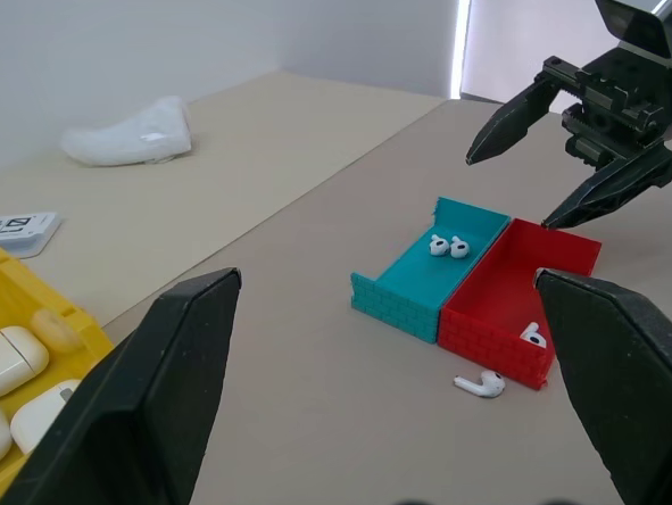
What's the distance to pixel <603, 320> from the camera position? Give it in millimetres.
77
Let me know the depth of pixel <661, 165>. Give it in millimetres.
249
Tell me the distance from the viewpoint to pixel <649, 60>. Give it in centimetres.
25
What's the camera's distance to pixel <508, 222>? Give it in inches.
14
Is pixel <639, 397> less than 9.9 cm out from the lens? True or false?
True
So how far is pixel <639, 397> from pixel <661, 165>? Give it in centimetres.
24
